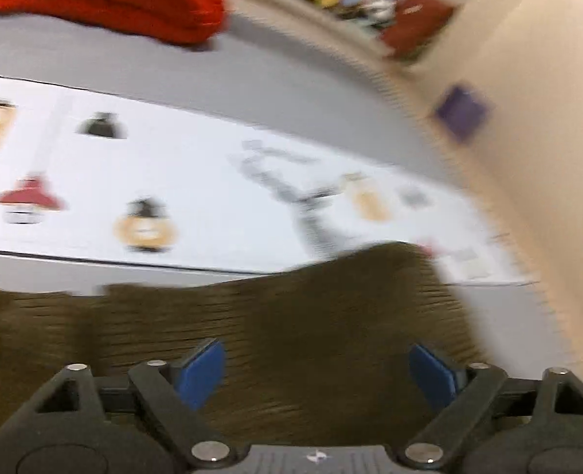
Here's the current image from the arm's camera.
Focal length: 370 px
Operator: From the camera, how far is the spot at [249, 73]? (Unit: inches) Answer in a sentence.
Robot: The camera sees the spot at [249, 73] at a depth of 30 inches.
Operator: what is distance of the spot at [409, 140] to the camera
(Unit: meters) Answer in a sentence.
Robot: In camera coordinates, the spot at [409, 140] has a depth of 1.01 meters.
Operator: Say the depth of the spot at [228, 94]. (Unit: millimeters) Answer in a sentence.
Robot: The z-distance from the camera to the spot at [228, 94] is 644 millimeters.
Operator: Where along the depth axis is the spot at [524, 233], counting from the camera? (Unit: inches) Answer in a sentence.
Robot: In camera coordinates, the spot at [524, 233] has a depth of 45 inches.
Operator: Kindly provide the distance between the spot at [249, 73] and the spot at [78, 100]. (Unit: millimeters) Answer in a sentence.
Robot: The spot at [78, 100] lies at a distance from the spot at [249, 73] of about 437 millimeters.
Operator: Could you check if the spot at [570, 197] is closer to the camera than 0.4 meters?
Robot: no
